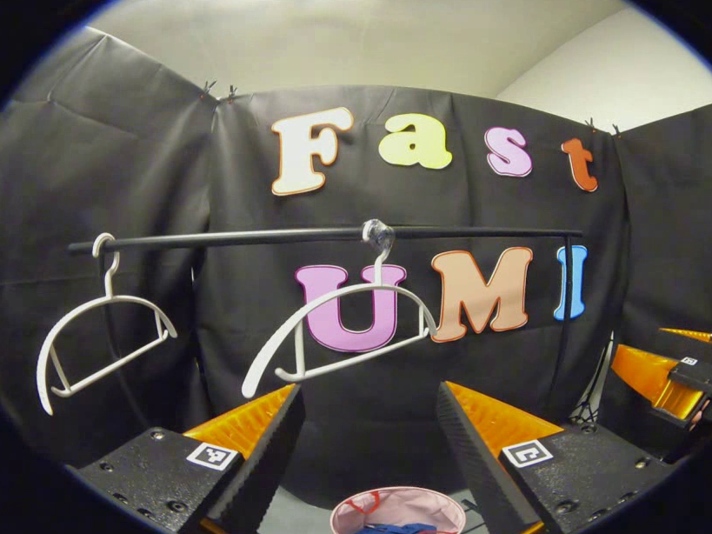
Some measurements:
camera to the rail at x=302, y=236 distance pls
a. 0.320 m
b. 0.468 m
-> a. 0.320 m
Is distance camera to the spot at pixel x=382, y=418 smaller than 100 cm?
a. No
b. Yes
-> b. Yes
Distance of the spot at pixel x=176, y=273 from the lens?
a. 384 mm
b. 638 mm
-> b. 638 mm
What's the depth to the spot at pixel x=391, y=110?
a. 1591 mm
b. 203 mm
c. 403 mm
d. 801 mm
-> d. 801 mm
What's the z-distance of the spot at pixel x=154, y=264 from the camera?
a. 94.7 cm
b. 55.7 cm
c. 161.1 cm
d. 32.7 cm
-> b. 55.7 cm
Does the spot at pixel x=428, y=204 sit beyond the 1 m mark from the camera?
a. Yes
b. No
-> b. No
